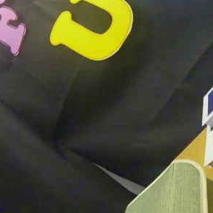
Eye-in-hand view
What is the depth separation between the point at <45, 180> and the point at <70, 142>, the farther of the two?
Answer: 230 mm
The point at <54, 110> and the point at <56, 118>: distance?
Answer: 55 mm
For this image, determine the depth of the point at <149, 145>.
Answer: 1075 mm
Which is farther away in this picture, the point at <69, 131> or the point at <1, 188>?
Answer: The point at <69, 131>
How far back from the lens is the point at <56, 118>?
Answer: 1206 mm
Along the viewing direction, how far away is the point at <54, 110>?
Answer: 1184 mm
